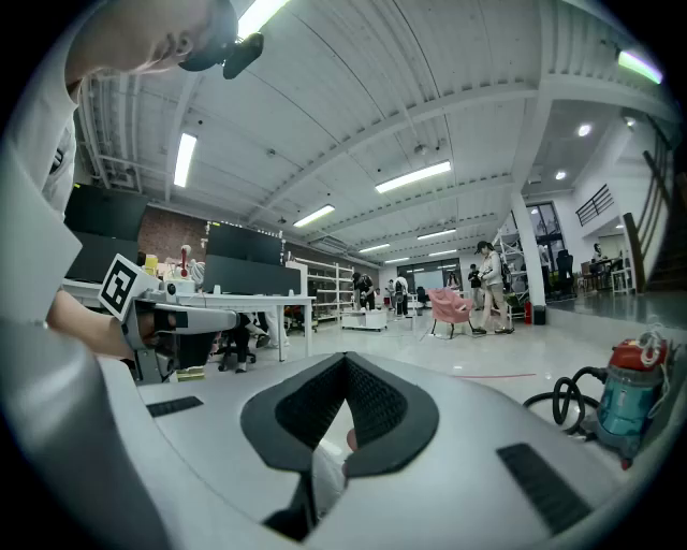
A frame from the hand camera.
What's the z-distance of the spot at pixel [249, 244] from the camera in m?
1.19
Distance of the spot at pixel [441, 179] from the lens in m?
2.68
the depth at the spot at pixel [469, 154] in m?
1.93
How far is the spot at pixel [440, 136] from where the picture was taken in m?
1.73
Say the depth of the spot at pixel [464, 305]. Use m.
2.39
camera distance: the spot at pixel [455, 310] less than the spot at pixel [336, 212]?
yes
